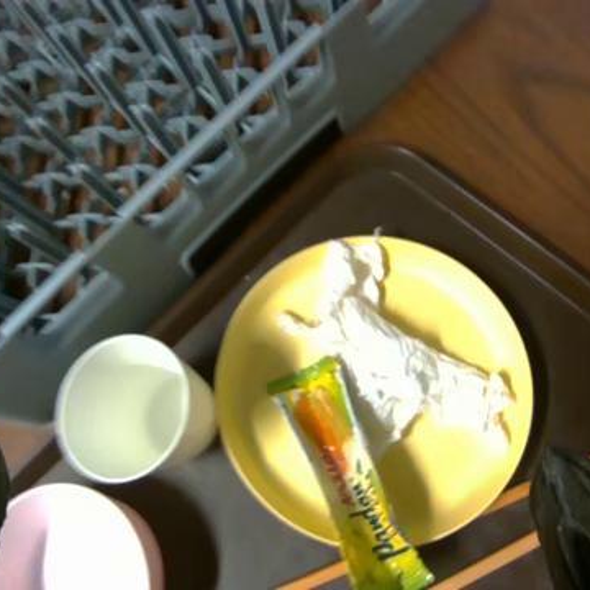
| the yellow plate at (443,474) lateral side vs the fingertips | right |
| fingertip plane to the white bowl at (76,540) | 0.17 m |
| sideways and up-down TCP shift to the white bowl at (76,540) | left by 0.12 m, then down by 0.21 m |
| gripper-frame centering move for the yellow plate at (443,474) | right by 0.10 m, then down by 0.15 m |
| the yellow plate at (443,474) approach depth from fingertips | 0.16 m |
